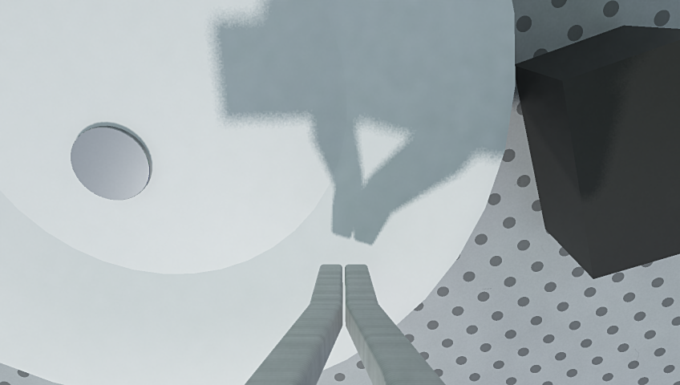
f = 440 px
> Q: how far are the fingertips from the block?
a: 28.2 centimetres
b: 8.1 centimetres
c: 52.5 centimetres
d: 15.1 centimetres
b
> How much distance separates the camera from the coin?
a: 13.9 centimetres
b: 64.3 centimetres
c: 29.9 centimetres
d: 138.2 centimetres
a
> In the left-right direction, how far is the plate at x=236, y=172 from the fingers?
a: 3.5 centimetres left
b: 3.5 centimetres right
a
